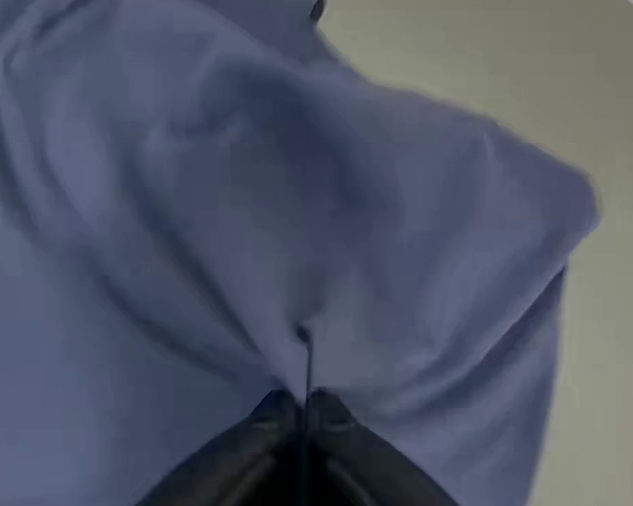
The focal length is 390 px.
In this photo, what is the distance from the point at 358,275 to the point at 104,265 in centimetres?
11.6

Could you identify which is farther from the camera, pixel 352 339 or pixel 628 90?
pixel 628 90

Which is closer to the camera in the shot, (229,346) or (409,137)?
(229,346)

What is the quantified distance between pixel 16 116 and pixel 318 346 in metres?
0.20

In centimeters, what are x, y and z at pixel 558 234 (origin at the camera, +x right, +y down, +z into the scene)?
(13.8, -0.9, 19.7)

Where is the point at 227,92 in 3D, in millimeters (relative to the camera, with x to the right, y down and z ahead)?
(-45, -81, 182)

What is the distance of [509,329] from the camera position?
185mm

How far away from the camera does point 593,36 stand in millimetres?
367

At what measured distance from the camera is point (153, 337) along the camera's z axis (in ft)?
0.51

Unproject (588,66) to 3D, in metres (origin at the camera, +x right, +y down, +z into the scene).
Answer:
(0.294, -0.196, 0.323)

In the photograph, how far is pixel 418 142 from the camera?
0.19 m

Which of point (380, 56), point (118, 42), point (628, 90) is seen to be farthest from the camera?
point (628, 90)

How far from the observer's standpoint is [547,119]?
0.855 ft

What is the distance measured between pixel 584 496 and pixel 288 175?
0.837ft

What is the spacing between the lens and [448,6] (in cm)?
28.0

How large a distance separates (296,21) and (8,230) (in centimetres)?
20.3

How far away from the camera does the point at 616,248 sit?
9.32 inches

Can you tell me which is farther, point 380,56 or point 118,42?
point 380,56

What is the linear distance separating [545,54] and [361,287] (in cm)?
31.2

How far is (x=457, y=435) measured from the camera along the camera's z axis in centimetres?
15.7

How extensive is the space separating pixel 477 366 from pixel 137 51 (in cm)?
23.8

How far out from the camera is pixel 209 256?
163mm

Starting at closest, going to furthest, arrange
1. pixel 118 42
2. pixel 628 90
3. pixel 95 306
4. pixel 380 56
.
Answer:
1. pixel 95 306
2. pixel 118 42
3. pixel 380 56
4. pixel 628 90
